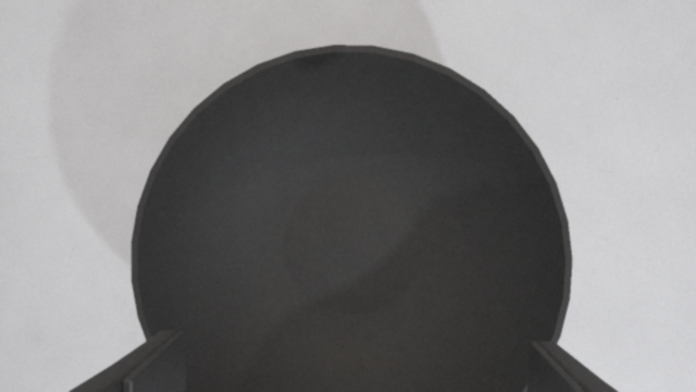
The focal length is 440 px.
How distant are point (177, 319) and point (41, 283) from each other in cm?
11.0

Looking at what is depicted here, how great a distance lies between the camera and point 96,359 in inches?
10.43

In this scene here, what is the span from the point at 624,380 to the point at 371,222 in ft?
0.559

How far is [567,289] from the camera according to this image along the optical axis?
0.620 ft

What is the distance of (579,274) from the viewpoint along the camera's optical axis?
9.83 inches

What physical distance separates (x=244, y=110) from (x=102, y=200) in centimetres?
11.4

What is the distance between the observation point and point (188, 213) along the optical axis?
22.1cm

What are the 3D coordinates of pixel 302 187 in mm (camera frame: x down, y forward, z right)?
(-5, 248, -25)

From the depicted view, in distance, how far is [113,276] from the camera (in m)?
0.261

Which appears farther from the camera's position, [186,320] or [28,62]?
[28,62]

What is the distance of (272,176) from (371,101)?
6.8 cm

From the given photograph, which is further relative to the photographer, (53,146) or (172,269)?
(53,146)

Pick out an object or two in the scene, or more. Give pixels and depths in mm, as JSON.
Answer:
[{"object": "bowl", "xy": [351, 232], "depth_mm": 249}]

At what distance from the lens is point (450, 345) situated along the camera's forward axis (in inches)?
9.20

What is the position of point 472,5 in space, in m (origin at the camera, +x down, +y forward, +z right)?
(-0.104, 0.242, 0.068)

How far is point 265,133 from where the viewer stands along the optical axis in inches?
8.94

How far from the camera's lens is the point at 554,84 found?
243 millimetres

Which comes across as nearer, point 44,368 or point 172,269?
point 172,269
